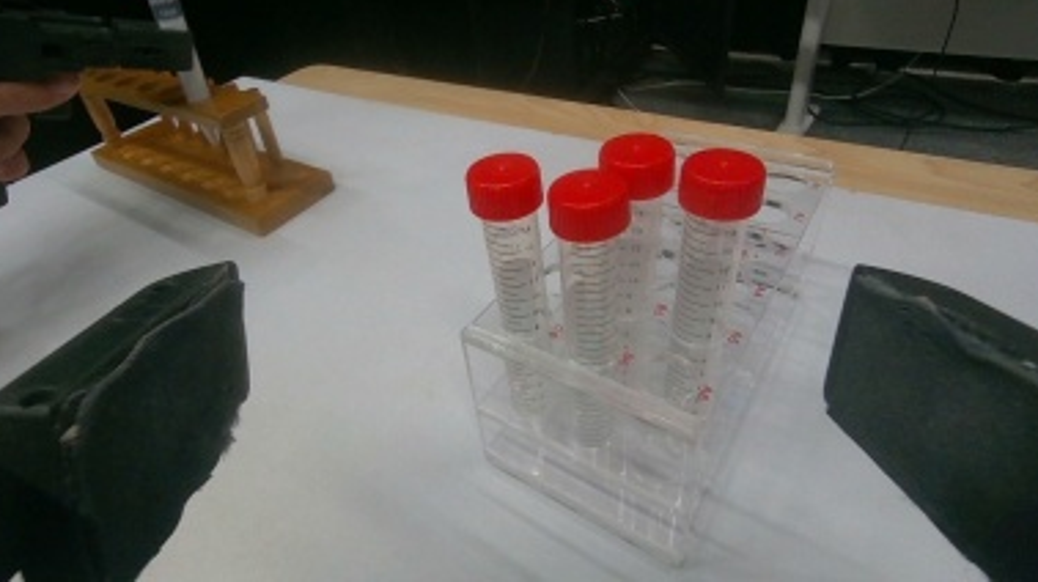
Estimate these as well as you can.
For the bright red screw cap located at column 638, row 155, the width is 0.019 metres.
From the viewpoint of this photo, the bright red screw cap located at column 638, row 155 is 0.163 metres away.
